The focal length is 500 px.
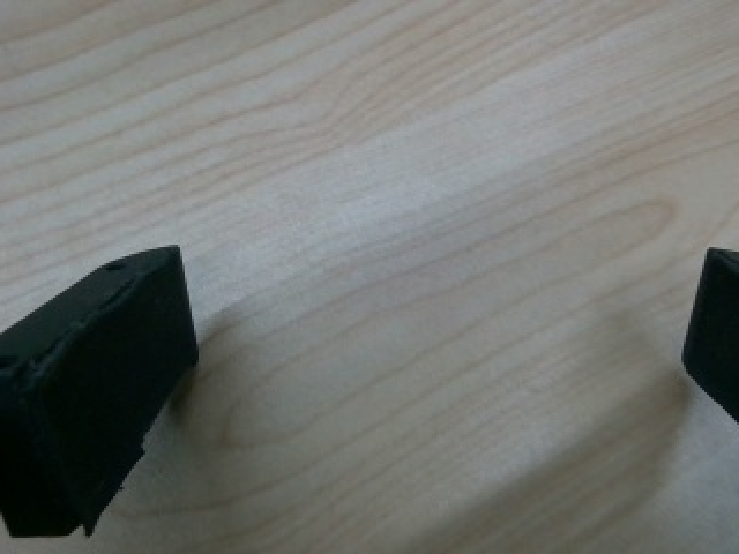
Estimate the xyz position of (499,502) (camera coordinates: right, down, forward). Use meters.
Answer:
(0.023, 0.040, 0.087)

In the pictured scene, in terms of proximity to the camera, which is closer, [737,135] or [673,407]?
[673,407]

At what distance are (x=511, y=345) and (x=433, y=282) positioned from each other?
0.79 inches

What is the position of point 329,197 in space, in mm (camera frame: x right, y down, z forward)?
(-9, -17, 110)

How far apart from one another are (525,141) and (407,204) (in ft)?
0.11

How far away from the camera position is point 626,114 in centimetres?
11.8

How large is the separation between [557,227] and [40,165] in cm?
11.4

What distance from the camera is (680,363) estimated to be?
9.5 cm

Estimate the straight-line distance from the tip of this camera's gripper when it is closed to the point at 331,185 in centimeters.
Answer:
3.4

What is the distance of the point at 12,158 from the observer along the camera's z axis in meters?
0.12

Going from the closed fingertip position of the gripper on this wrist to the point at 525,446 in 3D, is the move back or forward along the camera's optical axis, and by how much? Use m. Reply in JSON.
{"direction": "back", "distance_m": 0.021}

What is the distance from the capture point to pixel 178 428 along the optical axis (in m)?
0.09

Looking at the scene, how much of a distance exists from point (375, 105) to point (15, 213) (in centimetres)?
8.1

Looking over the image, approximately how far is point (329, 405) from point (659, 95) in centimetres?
11.0

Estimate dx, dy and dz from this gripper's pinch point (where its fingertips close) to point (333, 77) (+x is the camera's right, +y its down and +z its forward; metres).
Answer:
(-0.026, -0.051, 0.012)

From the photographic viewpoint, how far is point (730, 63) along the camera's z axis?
124 mm

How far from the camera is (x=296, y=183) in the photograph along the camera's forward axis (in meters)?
0.11

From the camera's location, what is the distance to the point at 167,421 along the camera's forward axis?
0.305 feet

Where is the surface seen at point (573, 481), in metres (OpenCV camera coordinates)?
(0.037, 0.037, 0.088)

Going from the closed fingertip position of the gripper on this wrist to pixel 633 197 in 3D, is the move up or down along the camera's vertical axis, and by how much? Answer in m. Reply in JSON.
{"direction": "up", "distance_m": 0.020}

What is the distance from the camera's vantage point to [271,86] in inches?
4.79

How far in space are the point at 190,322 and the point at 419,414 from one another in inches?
1.71

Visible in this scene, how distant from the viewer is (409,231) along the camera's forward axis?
4.21 inches

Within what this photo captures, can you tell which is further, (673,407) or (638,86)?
(638,86)
